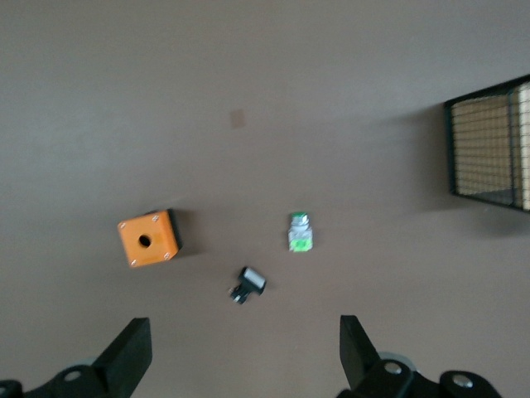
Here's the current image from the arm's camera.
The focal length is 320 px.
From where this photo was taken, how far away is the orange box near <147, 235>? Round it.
52 centimeters.
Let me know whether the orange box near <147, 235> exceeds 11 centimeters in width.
No.
